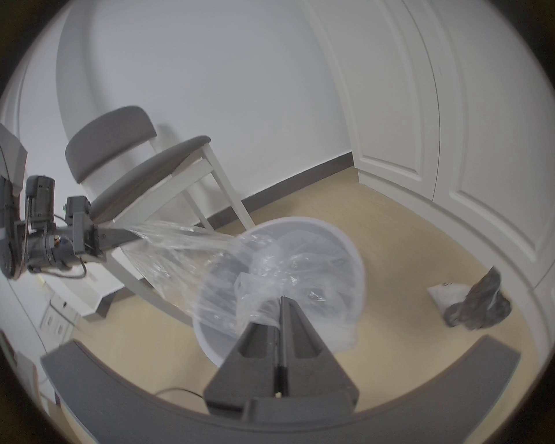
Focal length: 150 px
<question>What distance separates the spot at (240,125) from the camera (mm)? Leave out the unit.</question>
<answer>627</answer>
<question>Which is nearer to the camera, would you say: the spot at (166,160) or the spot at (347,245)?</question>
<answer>spot at (347,245)</answer>
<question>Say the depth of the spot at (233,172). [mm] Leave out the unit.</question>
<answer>738</answer>
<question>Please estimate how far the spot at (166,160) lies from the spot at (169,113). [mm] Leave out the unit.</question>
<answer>544</answer>
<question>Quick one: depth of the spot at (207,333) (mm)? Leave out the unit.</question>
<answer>143</answer>
